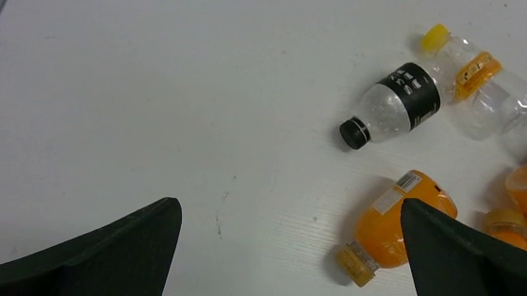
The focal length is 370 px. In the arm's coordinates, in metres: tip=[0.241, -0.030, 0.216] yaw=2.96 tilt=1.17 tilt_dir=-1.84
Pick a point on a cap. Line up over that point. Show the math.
Cap: at (354, 132)
Where the gripper would land: (252, 242)
Gap right in the picture ≈ 0.096 m
Gap up in the picture ≈ 0.109 m
Picture right, in the arm's axes = (cos(yaw), sin(yaw)) = (cos(2.96), sin(2.96)) = (-0.984, 0.181)
Picture up, in the arm's axes = (-sin(yaw), cos(yaw)) = (-0.181, -0.984)
Move = gap right · picture right + gap up · picture up = 0.096 · (-0.984, 0.181) + 0.109 · (-0.181, -0.984) = (-0.114, -0.090) m
Goal = tip + move = (0.241, -0.030) + (-0.114, -0.090) = (0.127, -0.120) m
Length of the move = √((-0.114)² + (-0.090)²) = 0.145 m
Already lined up (within 0.02 m)? 0.145 ≥ 0.02, so no
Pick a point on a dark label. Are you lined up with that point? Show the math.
Dark label: at (413, 85)
Where the gripper would land: (252, 242)
Gap right in the picture ≈ 0.150 m
Gap up in the picture ≈ 0.153 m
Picture right, in the arm's axes = (cos(yaw), sin(yaw)) = (cos(2.96), sin(2.96)) = (-0.984, 0.181)
Picture up, in the arm's axes = (-sin(yaw), cos(yaw)) = (-0.181, -0.984)
Move = gap right · picture right + gap up · picture up = 0.150 · (-0.984, 0.181) + 0.153 · (-0.181, -0.984) = (-0.175, -0.123) m
Goal = tip + move = (0.241, -0.030) + (-0.175, -0.123) = (0.066, -0.153) m
Length of the move = √((-0.175)² + (-0.123)²) = 0.214 m
Lined up (within 0.02 m)? 0.214 ≥ 0.02, so no
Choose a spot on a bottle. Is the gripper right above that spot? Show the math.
Bottle: at (495, 99)
Where the gripper would land: (252, 242)
Gap right in the picture ≈ 0.265 m
Gap up in the picture ≈ 0.159 m
Picture right, in the arm's axes = (cos(yaw), sin(yaw)) = (cos(2.96), sin(2.96)) = (-0.984, 0.181)
Picture up, in the arm's axes = (-sin(yaw), cos(yaw)) = (-0.181, -0.984)
Move = gap right · picture right + gap up · picture up = 0.265 · (-0.984, 0.181) + 0.159 · (-0.181, -0.984) = (-0.290, -0.108) m
Goal = tip + move = (0.241, -0.030) + (-0.290, -0.108) = (-0.049, -0.138) m
Length of the move = √((-0.290)² + (-0.108)²) = 0.309 m
Lined up (within 0.02 m)? 0.309 ≥ 0.02, so no
